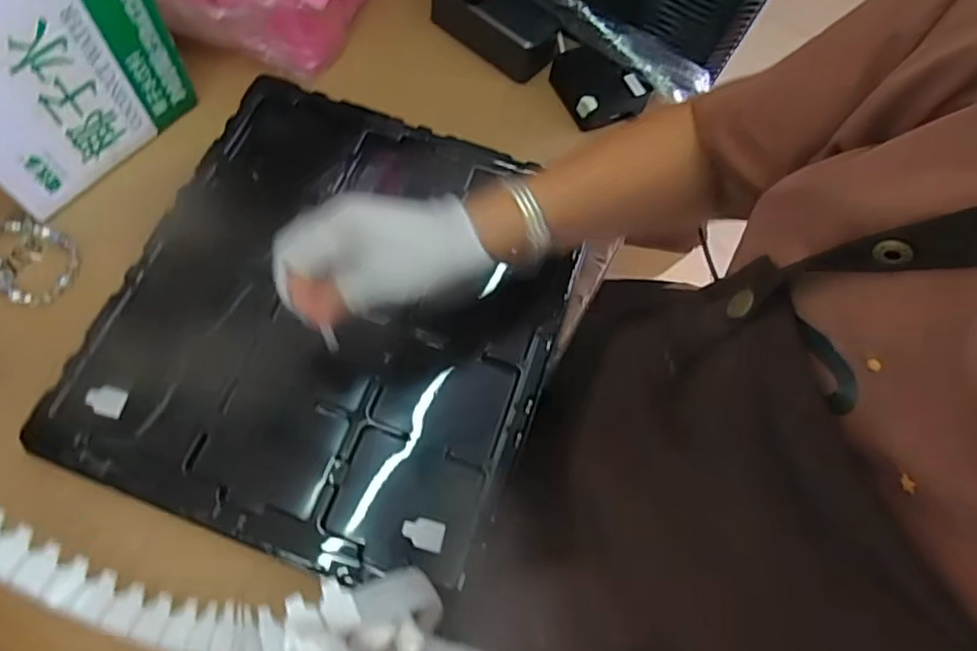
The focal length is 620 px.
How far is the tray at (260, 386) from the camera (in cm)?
49.6
